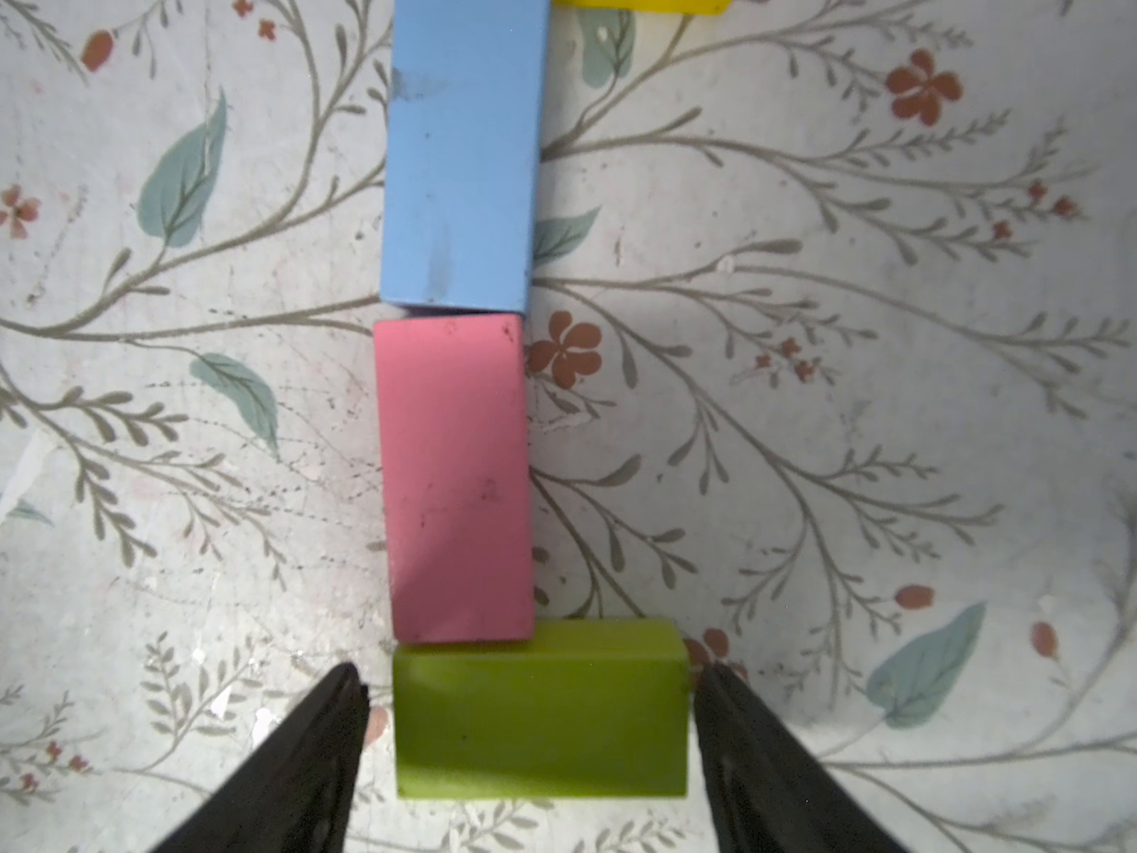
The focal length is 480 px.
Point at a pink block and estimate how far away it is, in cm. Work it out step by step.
Location: (455, 479)
Edges: (447, 317), (465, 641)
Size in the image = √((465 - 447)² + (641 - 317)²) = 324 px
Physical size ≈ 6.0 cm
Depth = focal length · physical size / size in the image = 480 · 6.0 / 324 = 8.9 cm
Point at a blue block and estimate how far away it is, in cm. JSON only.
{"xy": [460, 157], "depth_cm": 9.0}
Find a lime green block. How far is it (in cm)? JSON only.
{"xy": [539, 710], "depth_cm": 9.7}
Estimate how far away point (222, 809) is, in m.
0.06
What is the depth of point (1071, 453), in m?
0.11
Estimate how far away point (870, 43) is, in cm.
10.0
